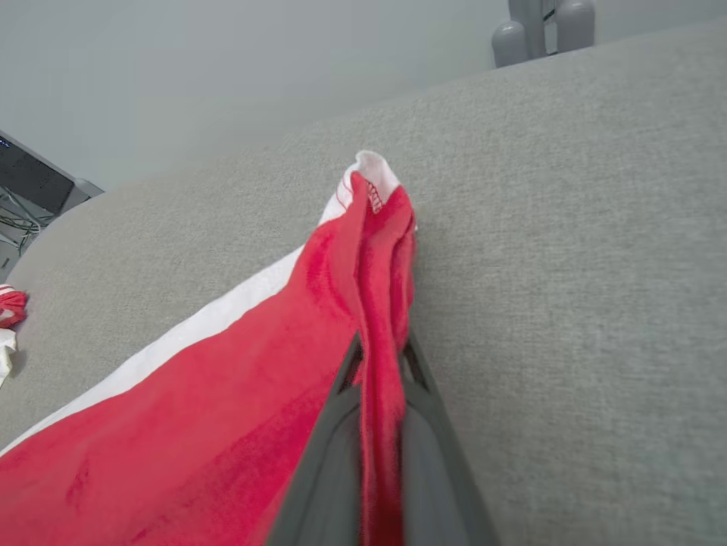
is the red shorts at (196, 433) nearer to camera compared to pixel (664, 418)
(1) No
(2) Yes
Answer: 1
